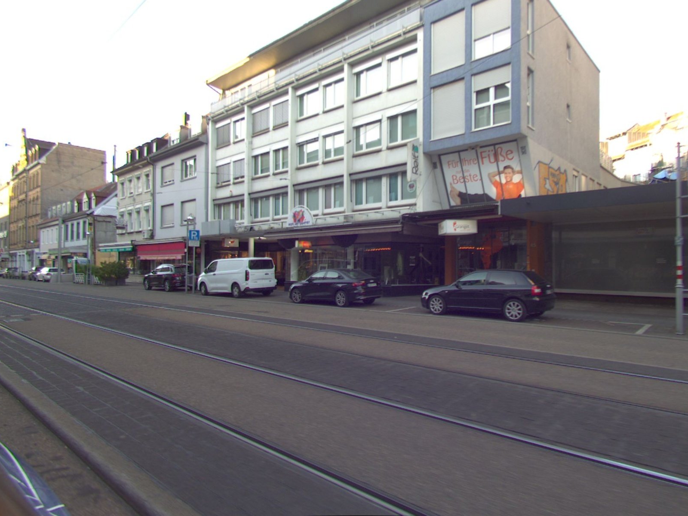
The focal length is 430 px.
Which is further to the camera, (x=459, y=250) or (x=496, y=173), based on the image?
(x=459, y=250)

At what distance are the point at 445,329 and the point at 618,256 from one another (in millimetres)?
9778

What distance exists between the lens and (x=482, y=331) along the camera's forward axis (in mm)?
9913

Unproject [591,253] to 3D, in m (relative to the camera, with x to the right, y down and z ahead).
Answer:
(9.70, -0.16, 16.40)

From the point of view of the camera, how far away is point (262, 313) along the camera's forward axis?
14.4m

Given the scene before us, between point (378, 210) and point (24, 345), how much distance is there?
1468cm

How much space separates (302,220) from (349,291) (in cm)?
751

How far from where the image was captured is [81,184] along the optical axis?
68.3 m

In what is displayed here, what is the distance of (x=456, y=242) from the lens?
65.9 ft

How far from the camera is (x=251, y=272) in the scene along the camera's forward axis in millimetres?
20903

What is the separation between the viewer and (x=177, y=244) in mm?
32833

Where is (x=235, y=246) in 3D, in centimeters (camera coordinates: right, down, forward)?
(-703, -74, 2821)

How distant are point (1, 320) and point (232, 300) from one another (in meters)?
9.88

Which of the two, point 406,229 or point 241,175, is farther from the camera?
point 241,175

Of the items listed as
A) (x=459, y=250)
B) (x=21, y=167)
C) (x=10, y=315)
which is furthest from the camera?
(x=21, y=167)

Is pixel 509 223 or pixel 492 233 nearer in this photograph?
pixel 509 223

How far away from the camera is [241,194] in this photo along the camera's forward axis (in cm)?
2916

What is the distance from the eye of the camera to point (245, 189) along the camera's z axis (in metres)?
28.2

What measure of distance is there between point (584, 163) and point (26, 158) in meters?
80.5

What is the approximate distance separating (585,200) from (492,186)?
5.61 metres

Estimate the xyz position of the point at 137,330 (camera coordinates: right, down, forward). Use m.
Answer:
(-4.49, 1.53, 9.55)

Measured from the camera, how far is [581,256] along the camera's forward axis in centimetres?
1667

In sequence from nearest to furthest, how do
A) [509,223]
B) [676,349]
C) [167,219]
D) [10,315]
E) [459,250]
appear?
[676,349], [10,315], [509,223], [459,250], [167,219]
